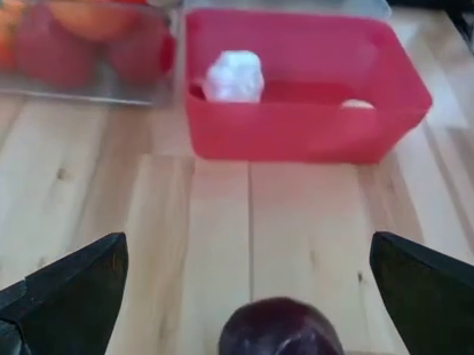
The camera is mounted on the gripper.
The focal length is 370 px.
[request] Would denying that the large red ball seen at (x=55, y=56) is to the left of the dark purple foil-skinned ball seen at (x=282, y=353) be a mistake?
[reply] yes
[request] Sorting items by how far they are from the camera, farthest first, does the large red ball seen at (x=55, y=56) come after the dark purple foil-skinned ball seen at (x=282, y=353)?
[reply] no
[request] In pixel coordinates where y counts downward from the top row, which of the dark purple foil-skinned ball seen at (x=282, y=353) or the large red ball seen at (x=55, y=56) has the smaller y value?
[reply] the large red ball
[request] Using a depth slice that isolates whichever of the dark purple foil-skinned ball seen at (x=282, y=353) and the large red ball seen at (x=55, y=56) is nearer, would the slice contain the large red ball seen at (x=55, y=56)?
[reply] no
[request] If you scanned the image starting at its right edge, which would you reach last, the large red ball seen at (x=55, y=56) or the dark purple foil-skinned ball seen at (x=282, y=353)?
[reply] the large red ball
